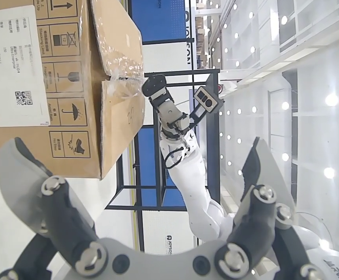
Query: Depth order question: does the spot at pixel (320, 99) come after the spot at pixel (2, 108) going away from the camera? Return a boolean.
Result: True
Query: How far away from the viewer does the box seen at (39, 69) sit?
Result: Around 0.19 m
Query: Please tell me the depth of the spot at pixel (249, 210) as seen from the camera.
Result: Around 0.07 m
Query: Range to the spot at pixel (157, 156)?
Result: Around 1.11 m
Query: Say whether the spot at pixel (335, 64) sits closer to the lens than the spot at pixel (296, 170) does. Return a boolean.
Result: True
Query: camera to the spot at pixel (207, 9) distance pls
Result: Around 4.86 m
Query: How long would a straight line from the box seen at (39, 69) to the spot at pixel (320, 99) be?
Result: Around 5.33 m
